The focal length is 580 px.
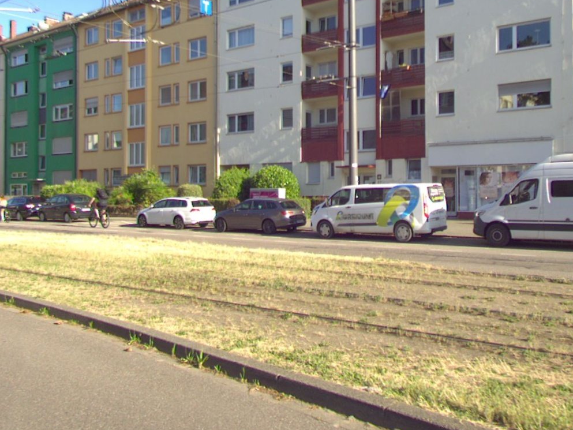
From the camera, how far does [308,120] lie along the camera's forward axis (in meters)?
35.3

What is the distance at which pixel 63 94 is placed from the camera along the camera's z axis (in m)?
49.9

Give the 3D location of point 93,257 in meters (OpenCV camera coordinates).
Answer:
(-3.58, 0.75, 10.96)

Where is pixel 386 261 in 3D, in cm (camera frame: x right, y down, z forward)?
(178, 80, 1019)

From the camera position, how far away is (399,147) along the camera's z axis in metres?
30.2

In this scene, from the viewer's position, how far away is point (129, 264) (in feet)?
32.5

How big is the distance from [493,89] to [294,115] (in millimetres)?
12137

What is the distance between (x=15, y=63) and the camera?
54907 millimetres

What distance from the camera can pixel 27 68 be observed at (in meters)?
53.5

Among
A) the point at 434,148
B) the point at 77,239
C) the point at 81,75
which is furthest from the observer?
the point at 81,75

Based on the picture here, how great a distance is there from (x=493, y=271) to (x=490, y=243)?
826 cm

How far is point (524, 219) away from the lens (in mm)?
17236

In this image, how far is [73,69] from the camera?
49.1m

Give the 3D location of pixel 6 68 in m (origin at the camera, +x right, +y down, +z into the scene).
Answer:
(-26.75, -13.67, 55.84)

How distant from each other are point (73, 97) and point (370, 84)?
89.4ft

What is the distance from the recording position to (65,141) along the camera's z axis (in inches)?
1972

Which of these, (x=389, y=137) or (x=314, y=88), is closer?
(x=389, y=137)

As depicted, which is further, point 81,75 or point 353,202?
point 81,75

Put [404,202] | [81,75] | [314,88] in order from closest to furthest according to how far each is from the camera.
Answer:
1. [404,202]
2. [314,88]
3. [81,75]

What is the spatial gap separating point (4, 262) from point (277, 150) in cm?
2584

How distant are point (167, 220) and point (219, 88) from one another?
13.6m

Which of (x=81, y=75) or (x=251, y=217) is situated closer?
(x=251, y=217)

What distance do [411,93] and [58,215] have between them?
2120 cm
